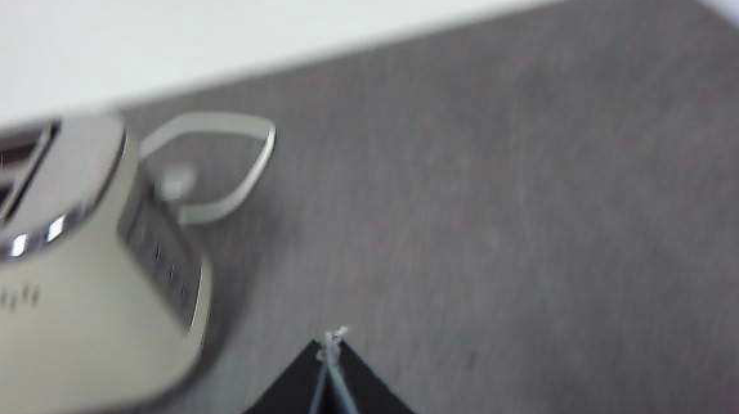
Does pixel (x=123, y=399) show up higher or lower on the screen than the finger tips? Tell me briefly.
Pixel (x=123, y=399) is lower in the picture.
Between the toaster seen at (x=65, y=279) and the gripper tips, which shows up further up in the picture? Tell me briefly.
In the picture, the toaster seen at (x=65, y=279) appears further up.
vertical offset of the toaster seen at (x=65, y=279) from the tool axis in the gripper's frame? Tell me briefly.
It's 6.7 cm down in the gripper's frame.
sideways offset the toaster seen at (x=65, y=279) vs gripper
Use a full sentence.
For the fingers to line up with the toaster seen at (x=65, y=279), the hand should shift 15.2 cm to the left.
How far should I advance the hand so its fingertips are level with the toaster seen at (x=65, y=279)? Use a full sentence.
The axial distance from the jaws to the toaster seen at (x=65, y=279) is 18.2 cm.
